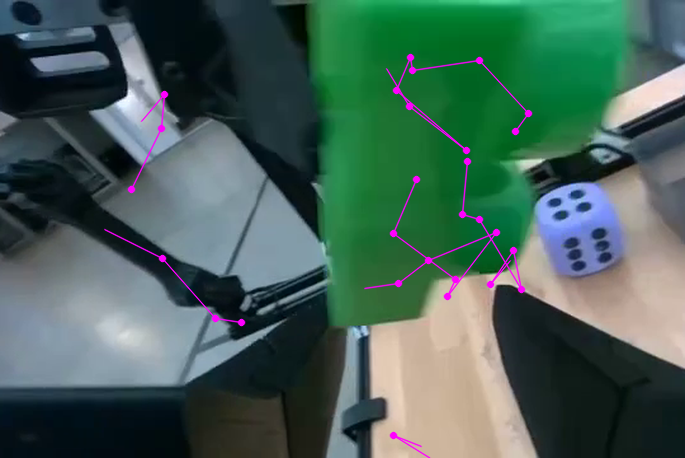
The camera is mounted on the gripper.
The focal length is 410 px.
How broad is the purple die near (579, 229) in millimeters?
80
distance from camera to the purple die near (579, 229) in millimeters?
437
